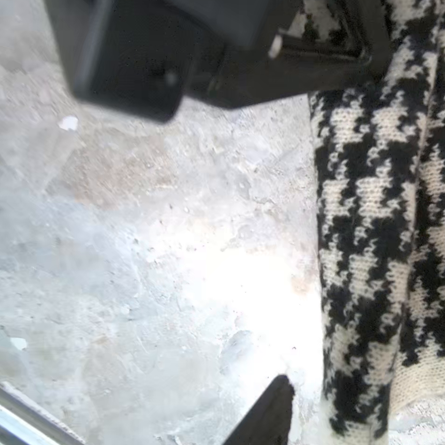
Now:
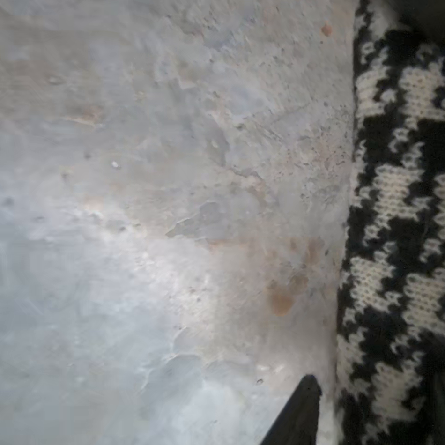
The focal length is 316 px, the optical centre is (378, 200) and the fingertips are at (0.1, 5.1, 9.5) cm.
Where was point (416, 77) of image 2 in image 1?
[341, 114]
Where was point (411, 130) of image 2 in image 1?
[339, 153]
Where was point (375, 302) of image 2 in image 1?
[336, 280]
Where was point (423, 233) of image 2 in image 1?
[352, 223]
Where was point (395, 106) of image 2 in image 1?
[329, 138]
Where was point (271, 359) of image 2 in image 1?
[299, 329]
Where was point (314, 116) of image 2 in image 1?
[303, 152]
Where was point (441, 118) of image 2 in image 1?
[359, 140]
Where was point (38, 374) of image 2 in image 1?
[162, 345]
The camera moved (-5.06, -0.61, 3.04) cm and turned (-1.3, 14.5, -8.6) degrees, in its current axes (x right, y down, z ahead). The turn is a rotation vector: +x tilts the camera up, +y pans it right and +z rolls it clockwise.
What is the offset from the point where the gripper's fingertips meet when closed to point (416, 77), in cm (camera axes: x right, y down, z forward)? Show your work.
Same point in image 1: (341, 114)
Lens distortion: small
With the camera's turn undone = (341, 114) rotated by (1.3, -14.5, 8.6) degrees = (271, 90)
Shift in x = 271 - 416 = -145 px
Pixels from centre = 271 - 378 = -107 px
Depth = (focal length * move right - pixels from centre * move ahead) / shift = (316 * (-5.06) - (-107) * 3.04) / (-145) = (-1598.96 - (-325.28)) / (-145) = -1273.68 / (-145) = 8.8 cm
Right of the camera: about 1.1 cm
Down from the camera: about -3.2 cm
Offset = (right, down, depth) - fingertips = (1.1, -3.2, 8.8) - (0.1, 5.1, 9.5) = (1.0, -8.3, -0.7) cm
Between the fingers? no
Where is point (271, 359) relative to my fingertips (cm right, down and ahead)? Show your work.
Same point in image 1: (299, 329)
Lens distortion: small
With the camera's turn undone = (299, 329) rotated by (1.3, -14.5, 8.6) degrees = (187, 314)
Shift in x = 187 - 271 = -84 px
Pixels from centre = 187 - 378 = -191 px
Depth = (focal length * move right - pixels from centre * move ahead) / shift = (316 * (-5.06) - (-191) * 3.04) / (-84) = (-1598.96 - (-580.64)) / (-84) = -1018.32 / (-84) = 12.1 cm
Right of the camera: about -4.1 cm
Down from the camera: about 5.7 cm
Offset = (right, down, depth) - fingertips = (-4.1, 5.7, 12.1) - (0.1, 5.1, 9.5) = (-4.2, 0.6, 2.6) cm
Between the fingers? no
